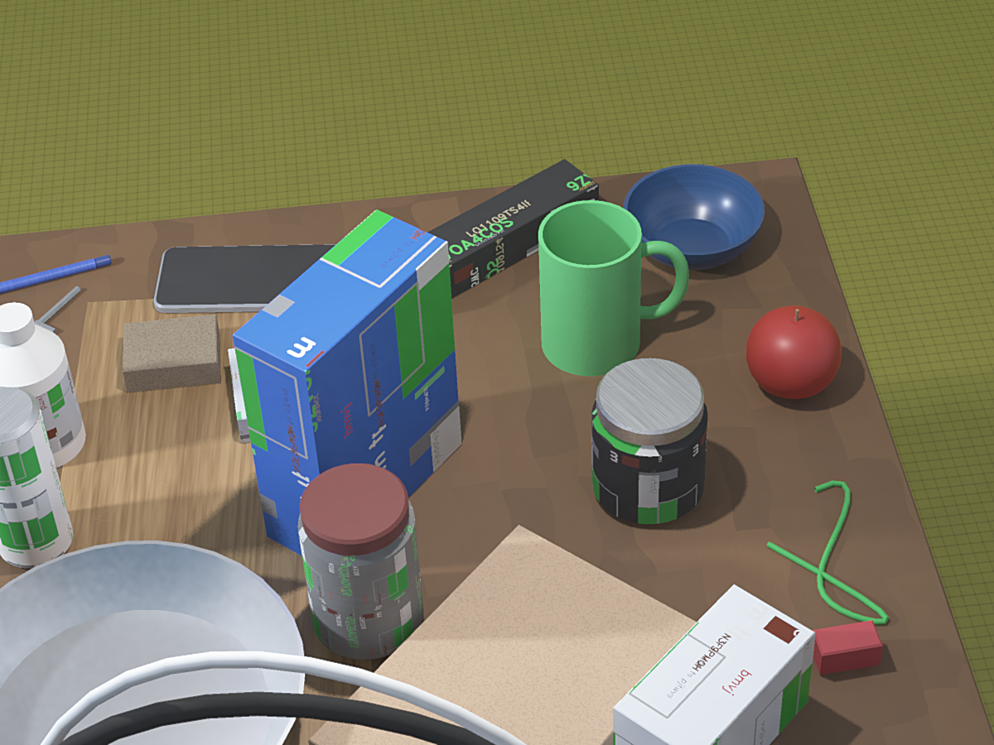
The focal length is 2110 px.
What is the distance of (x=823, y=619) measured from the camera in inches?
55.74

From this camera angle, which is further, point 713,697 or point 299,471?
point 299,471

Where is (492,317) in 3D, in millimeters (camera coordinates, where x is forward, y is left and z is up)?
(1639, 4, 43)

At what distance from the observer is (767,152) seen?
9.830 feet

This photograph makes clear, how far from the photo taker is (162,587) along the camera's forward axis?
1432 millimetres

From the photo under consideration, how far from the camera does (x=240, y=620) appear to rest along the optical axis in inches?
55.61

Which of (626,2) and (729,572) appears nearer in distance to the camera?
(729,572)

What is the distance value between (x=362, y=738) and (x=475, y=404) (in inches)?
12.89

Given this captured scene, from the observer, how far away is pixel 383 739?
4.355ft

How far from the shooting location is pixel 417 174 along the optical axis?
2.990 metres

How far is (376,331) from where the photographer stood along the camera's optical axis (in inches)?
54.10

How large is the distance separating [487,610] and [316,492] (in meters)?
0.145

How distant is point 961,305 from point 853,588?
139.2 cm

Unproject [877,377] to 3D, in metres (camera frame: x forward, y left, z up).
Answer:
(2.667, -0.482, -0.007)

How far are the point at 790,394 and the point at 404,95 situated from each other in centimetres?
167.7

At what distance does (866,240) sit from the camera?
2.855 metres

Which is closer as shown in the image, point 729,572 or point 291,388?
point 291,388
